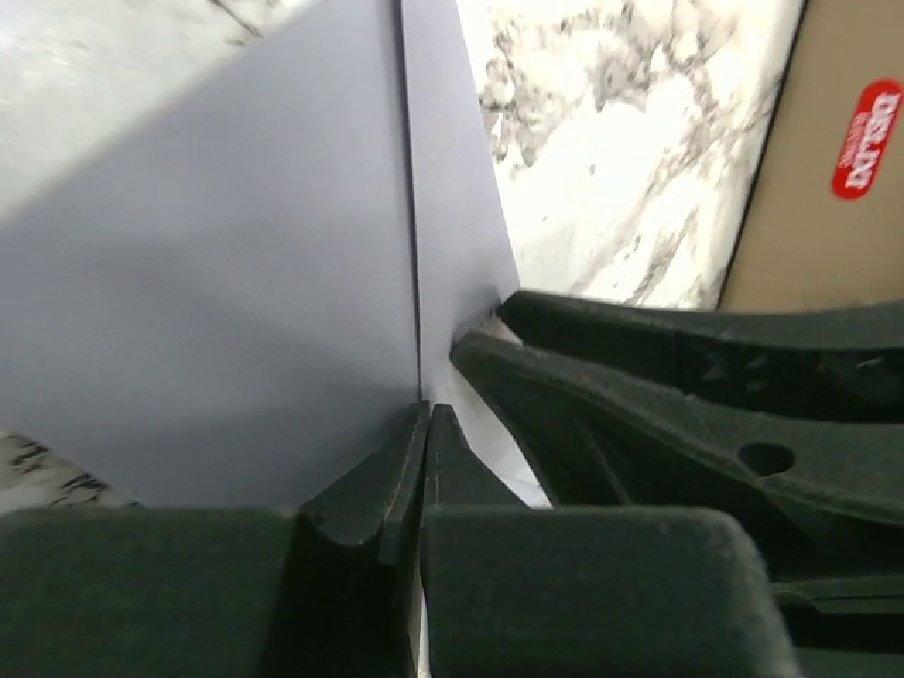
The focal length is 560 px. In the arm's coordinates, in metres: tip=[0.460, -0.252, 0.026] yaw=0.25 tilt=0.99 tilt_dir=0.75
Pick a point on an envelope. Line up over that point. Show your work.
Envelope: pixel (213, 254)
Spot straight below the gripper: (431, 415)
Offset right in the image ~ -0.049 m
Offset up in the image ~ 0.056 m
Image right, in the arm's axes = (cos(yaw), sin(yaw)) = (cos(0.25), sin(0.25)) = (0.969, 0.247)
Image up, in the arm's axes = (-sin(yaw), cos(yaw)) = (-0.247, 0.969)
Move = offset right * image right + offset up * image up = -0.049 * (0.969, 0.247) + 0.056 * (-0.247, 0.969) = (-0.061, 0.042) m
New position = tip + move = (0.460, -0.252) + (-0.061, 0.042) = (0.399, -0.210) m
Length of the move = sqrt((-0.061)**2 + 0.042**2) = 0.074 m
Lined up to begin with (within 0.02 m)? 0.074 >= 0.02, so no
